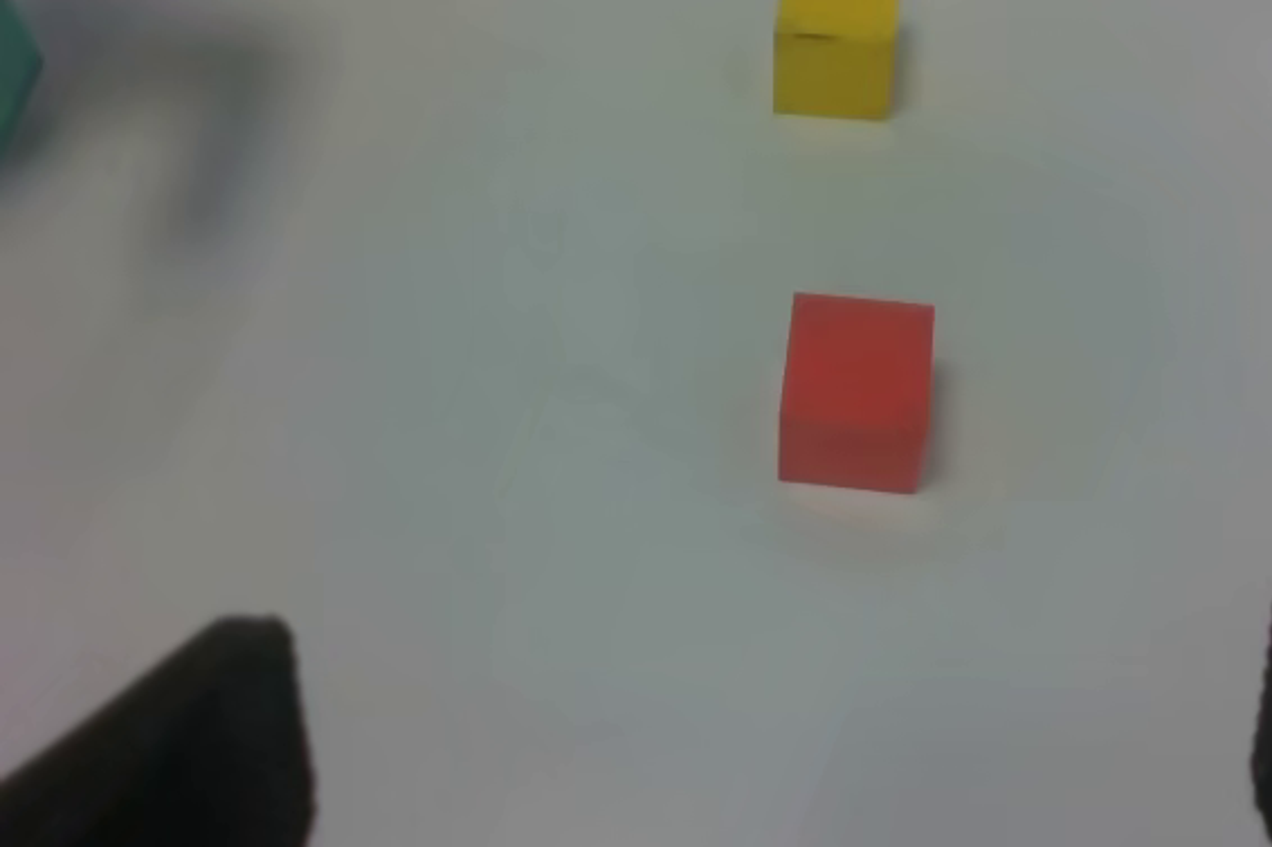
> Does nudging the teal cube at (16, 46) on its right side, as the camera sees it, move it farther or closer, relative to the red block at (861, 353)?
farther
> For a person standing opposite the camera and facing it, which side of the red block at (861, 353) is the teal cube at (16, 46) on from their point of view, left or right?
right
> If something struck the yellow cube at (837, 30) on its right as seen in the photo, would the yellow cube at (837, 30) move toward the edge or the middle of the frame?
the middle
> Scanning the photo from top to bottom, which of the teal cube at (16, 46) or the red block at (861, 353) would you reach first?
the teal cube
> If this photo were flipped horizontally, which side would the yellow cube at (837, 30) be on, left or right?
left
